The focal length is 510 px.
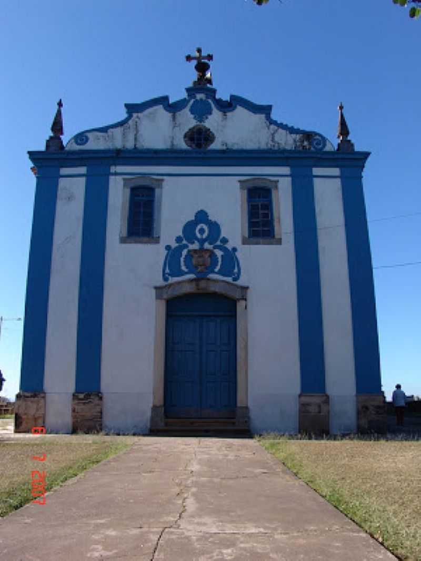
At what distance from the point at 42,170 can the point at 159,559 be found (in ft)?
36.5

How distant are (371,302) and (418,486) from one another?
7.10 m

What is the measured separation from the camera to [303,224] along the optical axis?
1181 centimetres

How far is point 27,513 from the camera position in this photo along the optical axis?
347 cm

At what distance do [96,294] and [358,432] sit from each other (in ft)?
21.0

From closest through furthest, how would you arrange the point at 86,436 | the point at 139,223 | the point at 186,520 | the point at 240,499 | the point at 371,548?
the point at 371,548
the point at 186,520
the point at 240,499
the point at 86,436
the point at 139,223

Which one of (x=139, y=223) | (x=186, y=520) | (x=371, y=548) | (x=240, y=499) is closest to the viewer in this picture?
(x=371, y=548)

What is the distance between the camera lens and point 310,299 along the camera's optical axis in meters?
11.3

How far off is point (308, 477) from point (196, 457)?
6.54ft

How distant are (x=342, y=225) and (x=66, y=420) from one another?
7.58 m

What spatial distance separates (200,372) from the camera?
11211mm

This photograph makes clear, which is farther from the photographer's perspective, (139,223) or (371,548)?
(139,223)

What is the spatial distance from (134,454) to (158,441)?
5.66 ft

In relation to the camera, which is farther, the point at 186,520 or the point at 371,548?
the point at 186,520

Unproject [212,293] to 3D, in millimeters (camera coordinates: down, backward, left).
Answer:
(287, -11477, -54)

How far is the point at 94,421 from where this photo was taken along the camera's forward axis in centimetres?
1077

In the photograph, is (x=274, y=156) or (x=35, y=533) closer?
(x=35, y=533)

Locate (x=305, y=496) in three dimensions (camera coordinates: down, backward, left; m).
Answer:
(1.73, -4.04, -0.76)

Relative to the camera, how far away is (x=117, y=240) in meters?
11.7

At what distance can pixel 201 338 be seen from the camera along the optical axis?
1138 cm

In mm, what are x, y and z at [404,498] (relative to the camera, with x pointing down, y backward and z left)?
(1731, -4016, -1541)

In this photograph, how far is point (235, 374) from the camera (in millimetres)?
11164

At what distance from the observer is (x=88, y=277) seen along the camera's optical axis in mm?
11461
